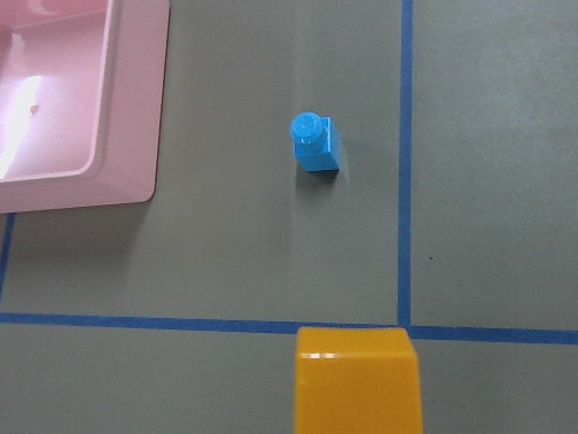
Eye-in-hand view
point 147,75 camera depth (inches): 19
small blue block pixel: 315,145
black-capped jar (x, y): No black-capped jar in view
depth reading for point 179,304 (inches): 18
